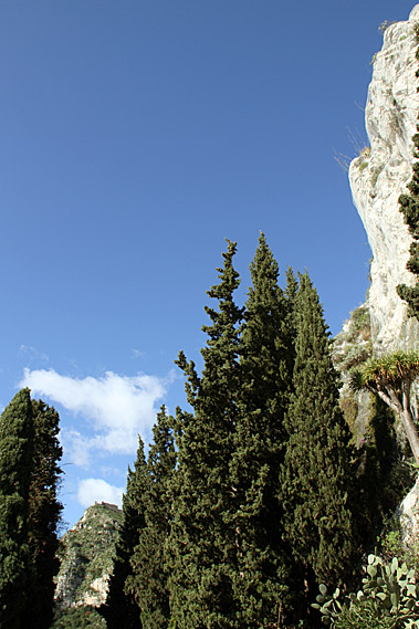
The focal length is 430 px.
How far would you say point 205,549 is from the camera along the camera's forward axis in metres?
12.9

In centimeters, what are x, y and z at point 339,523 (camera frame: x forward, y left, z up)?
(1233, -370, -592)

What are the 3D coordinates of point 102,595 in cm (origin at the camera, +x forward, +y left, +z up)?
(4318, 1070, -2805)

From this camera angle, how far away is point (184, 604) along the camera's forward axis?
43.3 ft

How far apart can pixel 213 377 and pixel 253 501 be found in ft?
13.6

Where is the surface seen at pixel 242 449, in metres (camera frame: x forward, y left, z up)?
(13.68, -1.05, -4.26)

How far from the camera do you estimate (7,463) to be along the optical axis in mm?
14850

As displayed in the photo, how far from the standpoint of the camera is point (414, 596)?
10447 millimetres

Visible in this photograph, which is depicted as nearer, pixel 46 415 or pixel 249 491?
pixel 249 491

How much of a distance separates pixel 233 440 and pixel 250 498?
5.79ft

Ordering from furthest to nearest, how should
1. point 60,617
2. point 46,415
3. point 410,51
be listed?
point 60,617
point 410,51
point 46,415

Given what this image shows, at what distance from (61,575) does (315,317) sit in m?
44.7

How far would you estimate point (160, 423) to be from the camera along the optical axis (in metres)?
25.5

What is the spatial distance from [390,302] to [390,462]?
1040 centimetres

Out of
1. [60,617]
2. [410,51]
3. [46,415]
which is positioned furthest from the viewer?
[60,617]

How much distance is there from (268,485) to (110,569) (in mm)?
37781

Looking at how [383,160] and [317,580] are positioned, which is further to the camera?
[383,160]

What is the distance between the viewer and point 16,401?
16.4 metres

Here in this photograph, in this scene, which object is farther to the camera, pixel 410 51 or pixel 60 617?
pixel 60 617

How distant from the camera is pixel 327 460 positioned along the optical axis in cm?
1315

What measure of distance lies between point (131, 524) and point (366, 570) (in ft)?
59.9

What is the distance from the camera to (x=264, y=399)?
16175 millimetres

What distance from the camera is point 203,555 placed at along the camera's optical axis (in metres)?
12.9
